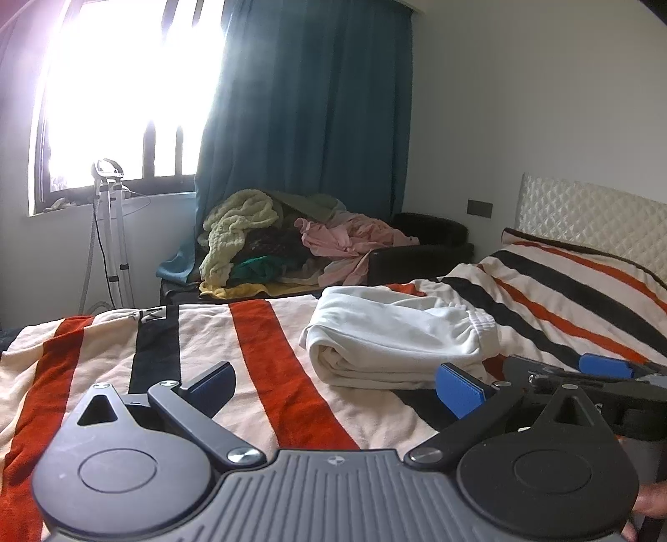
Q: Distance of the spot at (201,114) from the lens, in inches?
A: About 59.3 inches
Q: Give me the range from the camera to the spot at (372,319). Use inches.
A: About 24.1 inches
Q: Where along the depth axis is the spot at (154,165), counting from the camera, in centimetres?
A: About 149.0 centimetres
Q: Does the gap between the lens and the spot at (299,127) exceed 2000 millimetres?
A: No
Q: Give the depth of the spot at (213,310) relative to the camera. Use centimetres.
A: About 68.8 centimetres
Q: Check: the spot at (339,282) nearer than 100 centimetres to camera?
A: No
